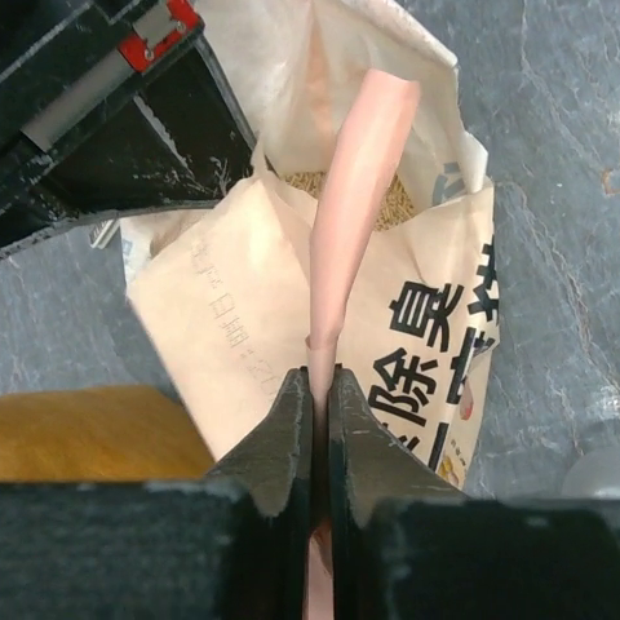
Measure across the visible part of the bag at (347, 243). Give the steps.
True size ≈ 13.5 cm
Endpoints: (124, 243), (491, 243)
Size in the image = 491 - 124 = 367 px
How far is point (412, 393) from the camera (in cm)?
17.8
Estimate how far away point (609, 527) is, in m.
0.03
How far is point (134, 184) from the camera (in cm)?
17.2
